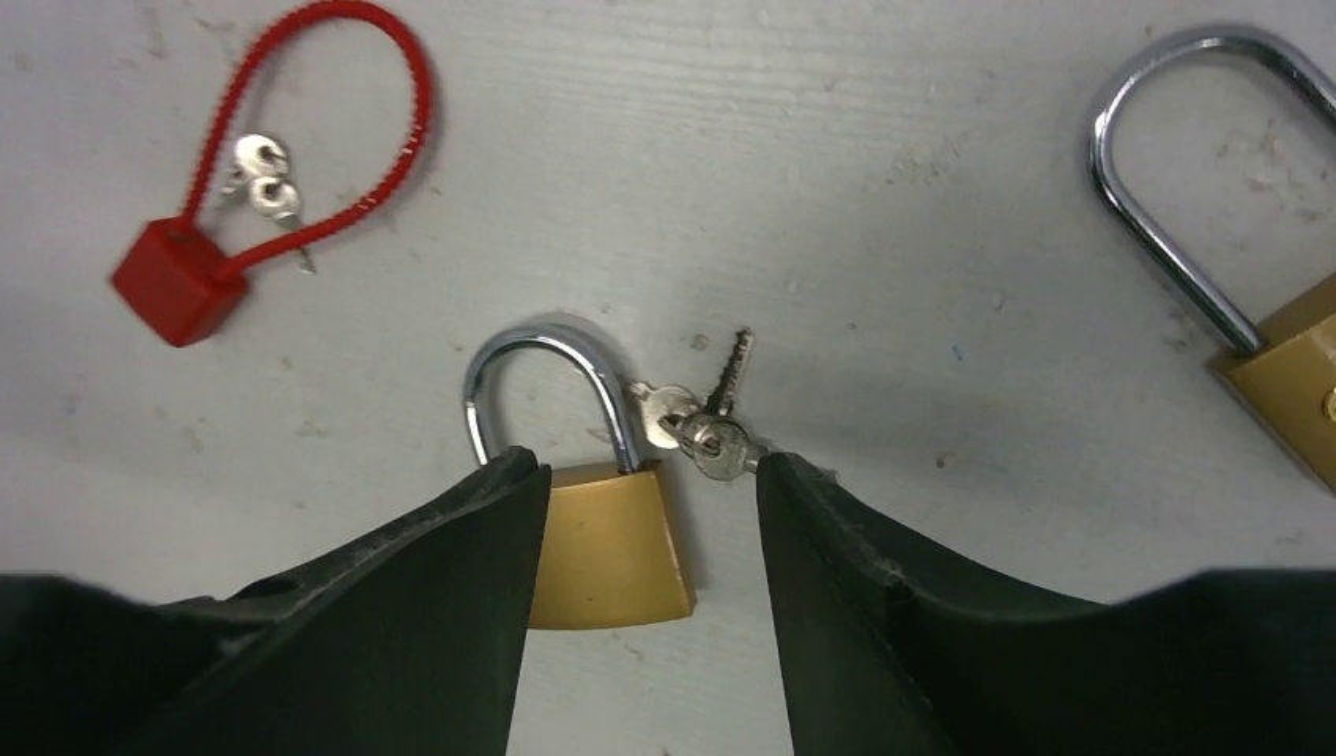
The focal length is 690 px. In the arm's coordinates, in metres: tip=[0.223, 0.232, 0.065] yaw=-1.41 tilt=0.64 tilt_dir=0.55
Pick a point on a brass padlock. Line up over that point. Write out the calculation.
Brass padlock: pixel (1278, 363)
Where the gripper would land: (707, 380)
Offset right in the image ≈ 0.136 m
Offset up in the image ≈ 0.020 m
Image right, in the arm's axes = (cos(yaw), sin(yaw)) = (cos(-1.41), sin(-1.41)) = (0.160, -0.987)
Image up, in the arm's axes = (-sin(yaw), cos(yaw)) = (0.987, 0.160)
Move = offset right × image right + offset up × image up = 0.136 × (0.160, -0.987) + 0.020 × (0.987, 0.160) = (0.042, -0.131) m
New position = tip + move = (0.223, 0.232) + (0.042, -0.131) = (0.265, 0.101) m
Length of the move = √(0.042² + (-0.131)²) = 0.138 m
Lined up already (within 0.02 m)? 0.138 ≥ 0.02, so no
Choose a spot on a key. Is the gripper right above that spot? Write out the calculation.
Key: pixel (665, 402)
Where the gripper would land: (707, 380)
Offset right in the image ≈ -0.012 m
Offset up in the image ≈ -0.008 m
Image right, in the arm's axes = (cos(yaw), sin(yaw)) = (cos(-1.41), sin(-1.41)) = (0.160, -0.987)
Image up, in the arm's axes = (-sin(yaw), cos(yaw)) = (0.987, 0.160)
Move = offset right × image right + offset up × image up = -0.012 × (0.160, -0.987) + (-0.008) × (0.987, 0.160) = (-0.010, 0.011) m
New position = tip + move = (0.223, 0.232) + (-0.010, 0.011) = (0.213, 0.243) m
Length of the move = √((-0.010)² + 0.011²) = 0.015 m
Lined up (within 0.02 m)? 0.015 < 0.02, so yes
